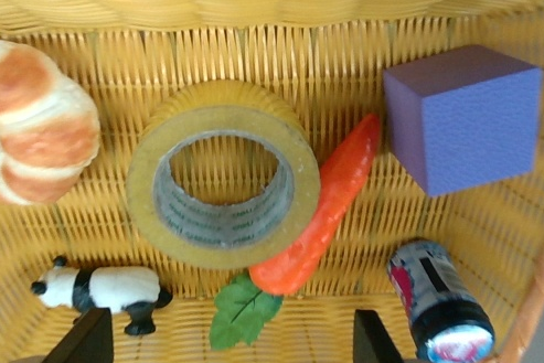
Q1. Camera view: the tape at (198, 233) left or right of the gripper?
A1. left

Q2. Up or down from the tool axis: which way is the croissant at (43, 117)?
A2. up

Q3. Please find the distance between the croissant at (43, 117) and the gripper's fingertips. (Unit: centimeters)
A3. 15.0

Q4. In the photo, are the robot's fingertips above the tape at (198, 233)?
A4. no

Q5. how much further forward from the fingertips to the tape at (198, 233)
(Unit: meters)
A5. 0.111

